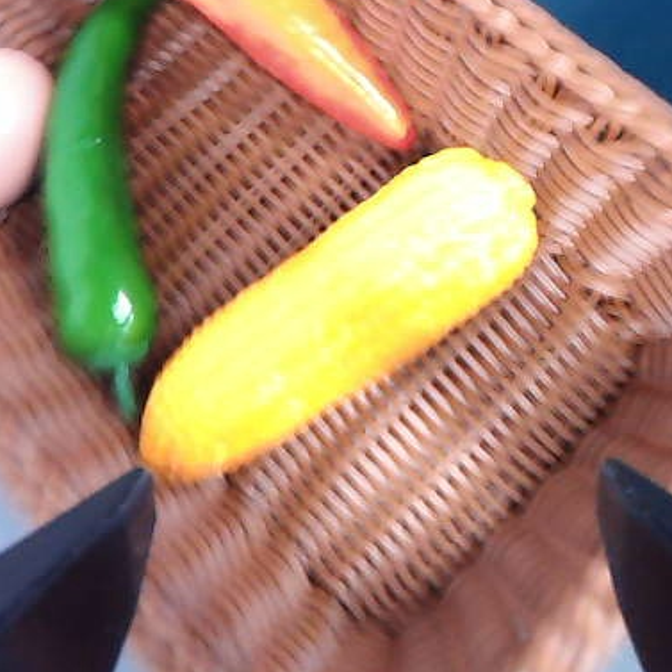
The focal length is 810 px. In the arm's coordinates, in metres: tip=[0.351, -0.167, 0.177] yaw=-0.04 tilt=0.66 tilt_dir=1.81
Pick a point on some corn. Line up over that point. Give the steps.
Corn: pixel (339, 309)
Spot straight below the gripper: (477, 499)
Gap right in the image ≈ -0.032 m
Gap up in the image ≈ 0.052 m
Image right, in the arm's axes = (cos(yaw), sin(yaw)) = (cos(-0.04), sin(-0.04)) = (0.999, -0.040)
Image up, in the arm's axes = (-sin(yaw), cos(yaw)) = (0.040, 0.999)
Move = gap right × image right + gap up × image up = -0.032 × (0.999, -0.040) + 0.052 × (0.040, 0.999) = (-0.030, 0.053) m
Target = tip + move = (0.351, -0.167) + (-0.030, 0.053) = (0.321, -0.114) m
Distance to move = √((-0.030)² + 0.053²) = 0.061 m
Lined up before moving (within 0.02 m)? 0.061 ≥ 0.02, so no
